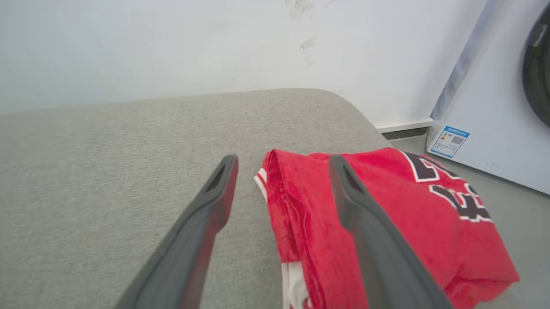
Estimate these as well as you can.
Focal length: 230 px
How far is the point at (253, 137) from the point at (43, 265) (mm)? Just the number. 215
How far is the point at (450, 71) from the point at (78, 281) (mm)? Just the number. 931
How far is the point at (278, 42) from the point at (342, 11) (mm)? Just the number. 163
